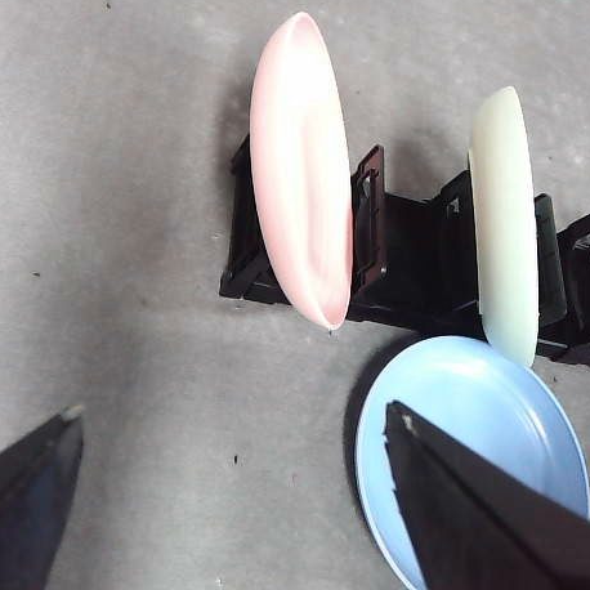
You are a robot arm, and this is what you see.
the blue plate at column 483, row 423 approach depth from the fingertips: 27.8 cm.
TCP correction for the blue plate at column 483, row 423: Right 18.9 cm, down 18.8 cm.
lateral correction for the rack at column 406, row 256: Right 14.1 cm.
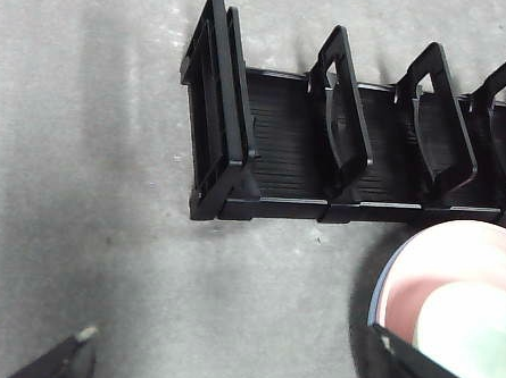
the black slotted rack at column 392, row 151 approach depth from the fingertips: 29.1 cm.
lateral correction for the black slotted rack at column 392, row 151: Right 12.5 cm.
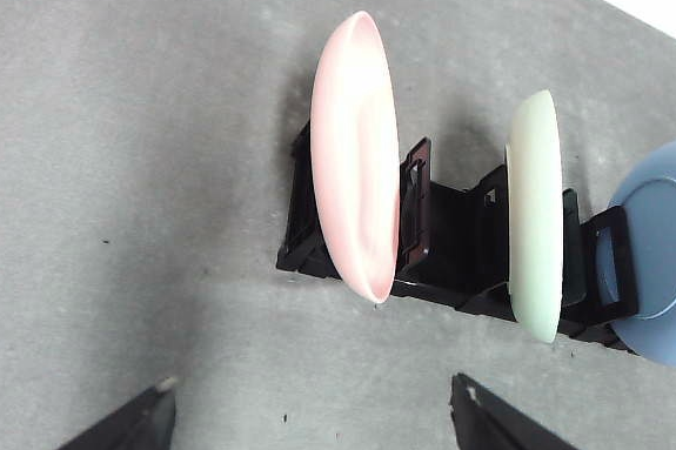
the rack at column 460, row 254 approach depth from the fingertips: 35.8 cm.
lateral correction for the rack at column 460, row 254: Right 13.3 cm.
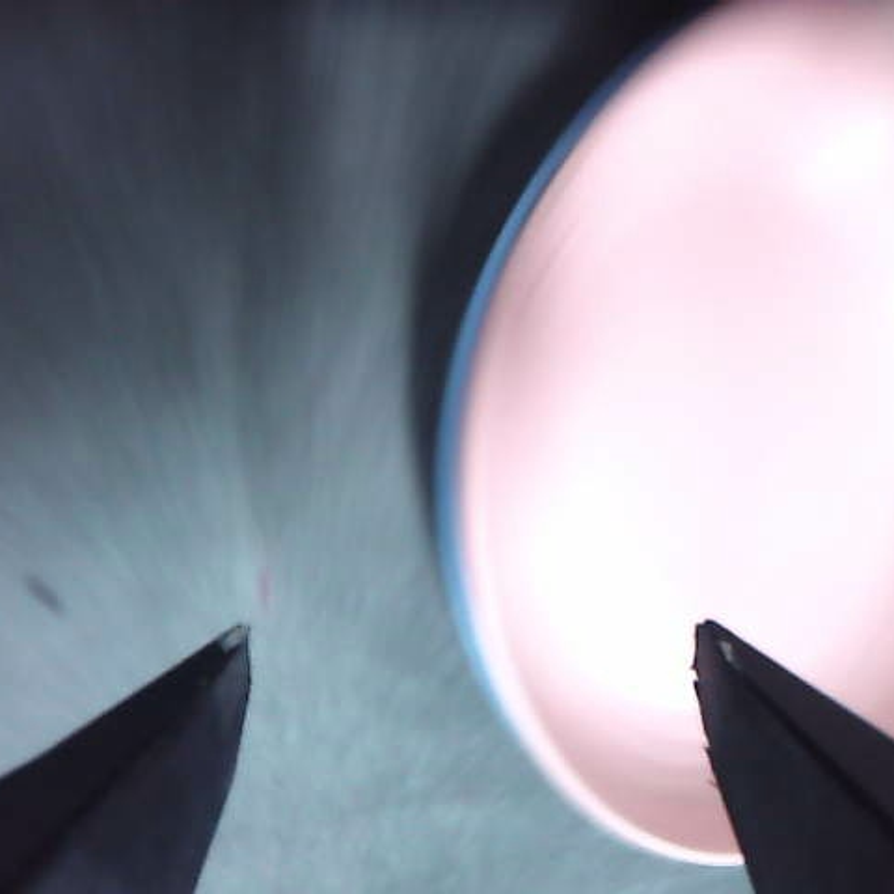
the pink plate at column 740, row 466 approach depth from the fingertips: 10.7 cm.
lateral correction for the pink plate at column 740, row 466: Right 7.1 cm.
